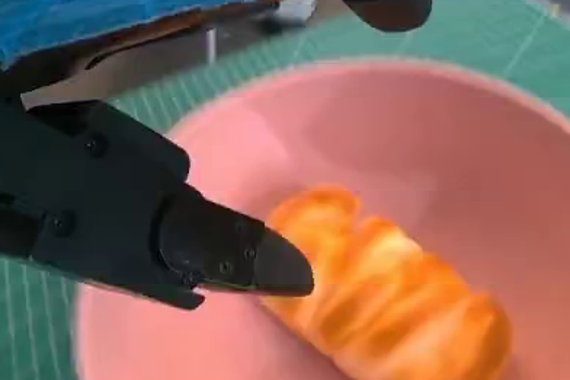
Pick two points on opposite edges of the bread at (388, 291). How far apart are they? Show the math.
Actual size: about 5.8 cm
Endpoints: (334, 363), (422, 247)
Size in the image = sqrt((422 - 334)^2 + (363 - 247)^2) = 146 px
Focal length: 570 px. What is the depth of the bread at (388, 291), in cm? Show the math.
Depth = focal length * actual size / size in the image = 570 * 5.8 / 146 = 22.6 cm
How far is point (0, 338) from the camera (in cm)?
29.1
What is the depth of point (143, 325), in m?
0.204
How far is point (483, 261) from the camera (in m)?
0.257
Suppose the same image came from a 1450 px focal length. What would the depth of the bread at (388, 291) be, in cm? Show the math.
Depth = focal length * actual size / size in the image = 1450 * 5.8 / 146 = 57.6 cm
